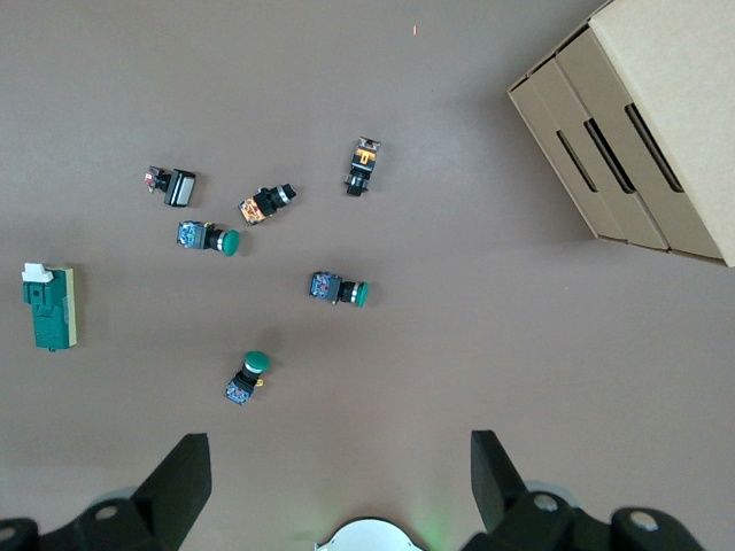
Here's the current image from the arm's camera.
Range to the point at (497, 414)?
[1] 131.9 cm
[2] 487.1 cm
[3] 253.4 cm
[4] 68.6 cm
[4] 68.6 cm
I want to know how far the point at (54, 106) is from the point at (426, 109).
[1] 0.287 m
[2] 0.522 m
[2] 0.522 m
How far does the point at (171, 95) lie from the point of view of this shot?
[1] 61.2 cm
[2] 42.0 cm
[1] 61.2 cm
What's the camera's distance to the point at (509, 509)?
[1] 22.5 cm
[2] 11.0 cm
[2] 11.0 cm
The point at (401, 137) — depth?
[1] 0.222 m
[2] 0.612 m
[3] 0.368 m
[2] 0.612 m
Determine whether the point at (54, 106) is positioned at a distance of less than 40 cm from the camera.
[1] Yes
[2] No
[2] No
